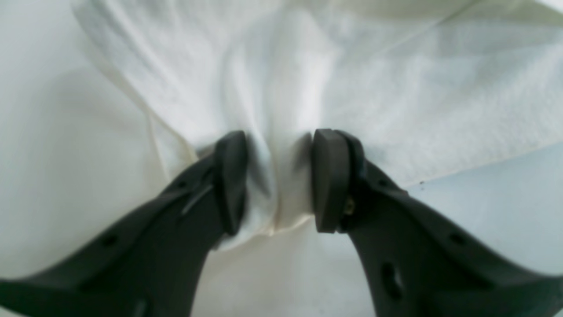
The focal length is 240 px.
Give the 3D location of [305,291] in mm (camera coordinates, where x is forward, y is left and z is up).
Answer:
(120, -9, -65)

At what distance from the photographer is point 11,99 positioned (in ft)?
0.45

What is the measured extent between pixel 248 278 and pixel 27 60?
177 mm

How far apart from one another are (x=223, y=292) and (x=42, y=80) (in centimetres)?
15.8

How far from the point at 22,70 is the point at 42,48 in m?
0.02

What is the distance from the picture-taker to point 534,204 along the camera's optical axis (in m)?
0.11

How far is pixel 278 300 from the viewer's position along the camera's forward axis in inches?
4.76

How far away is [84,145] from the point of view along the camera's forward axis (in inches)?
5.27

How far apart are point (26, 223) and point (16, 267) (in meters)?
0.03

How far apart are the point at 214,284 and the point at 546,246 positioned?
0.16 metres

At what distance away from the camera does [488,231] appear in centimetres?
11.4

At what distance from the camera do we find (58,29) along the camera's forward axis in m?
0.13

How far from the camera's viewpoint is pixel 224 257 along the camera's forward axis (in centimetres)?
12.7

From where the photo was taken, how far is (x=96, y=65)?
5.29 inches

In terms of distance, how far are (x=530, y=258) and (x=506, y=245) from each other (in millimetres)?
11

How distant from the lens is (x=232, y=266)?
12.6cm

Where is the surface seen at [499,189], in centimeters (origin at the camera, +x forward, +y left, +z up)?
(11.6, -10.4, -1.4)

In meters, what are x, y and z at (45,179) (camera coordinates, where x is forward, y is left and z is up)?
(0.134, 0.138, -0.011)
